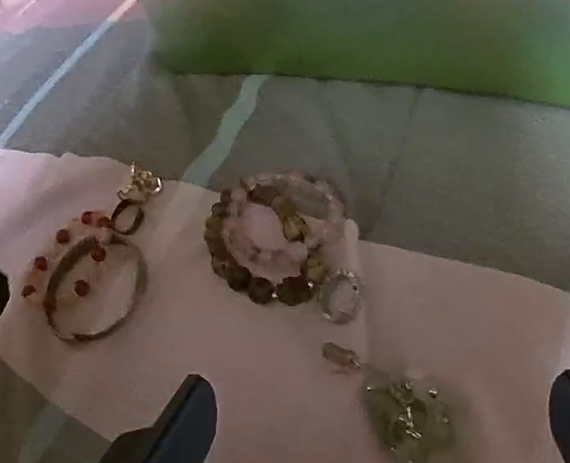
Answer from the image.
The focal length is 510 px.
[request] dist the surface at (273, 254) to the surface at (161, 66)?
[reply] It's about 193 mm.
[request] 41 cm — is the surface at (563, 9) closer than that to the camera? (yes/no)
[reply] yes
